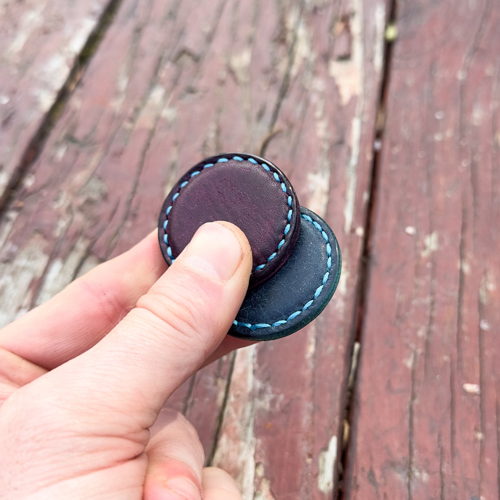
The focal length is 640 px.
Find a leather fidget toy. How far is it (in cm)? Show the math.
Position in the image: (268, 234)
Edge pixels: (196, 165), (319, 313)
Size in the image = sqrt((319 - 196)**2 + (313 - 165)**2) = 192 px
Actual size ~ 4.9 cm
Depth = focal length * actual size / size in the image = 640 * 4.9 / 192 = 16.3 cm
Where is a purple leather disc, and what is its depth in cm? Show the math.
Position in the image: (235, 205)
Edge pixels: (166, 197), (299, 220)
Size in the image = sqrt((299 - 166)**2 + (220 - 197)**2) = 135 px
Actual size ~ 3.4 cm
Depth = focal length * actual size / size in the image = 640 * 3.4 / 135 = 16.1 cm
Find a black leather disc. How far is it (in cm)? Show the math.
Position in the image: (294, 286)
Edge pixels: (252, 339), (333, 232)
Size in the image = sqrt((333 - 252)**2 + (339 - 232)**2) = 134 px
Actual size ~ 3.4 cm
Depth = focal length * actual size / size in the image = 640 * 3.4 / 134 = 16.2 cm
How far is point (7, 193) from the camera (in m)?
0.200
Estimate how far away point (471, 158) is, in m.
0.201
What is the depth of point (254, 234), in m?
0.157
